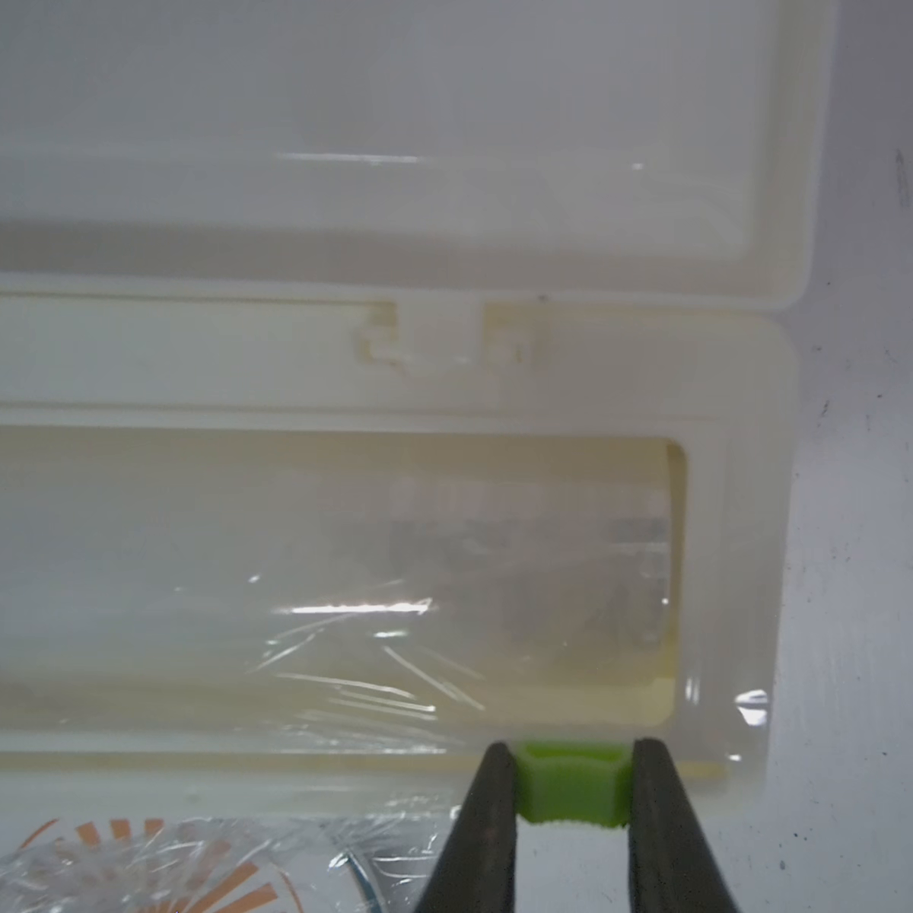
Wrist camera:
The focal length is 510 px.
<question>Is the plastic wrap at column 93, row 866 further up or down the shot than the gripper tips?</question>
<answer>down</answer>
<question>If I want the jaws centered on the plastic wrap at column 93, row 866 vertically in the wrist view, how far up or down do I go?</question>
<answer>0.110 m down</answer>
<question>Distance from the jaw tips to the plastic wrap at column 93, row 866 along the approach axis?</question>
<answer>about 0.039 m</answer>
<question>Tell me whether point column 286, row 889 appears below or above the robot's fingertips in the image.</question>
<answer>below</answer>
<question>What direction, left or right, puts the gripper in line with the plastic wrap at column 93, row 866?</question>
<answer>left</answer>
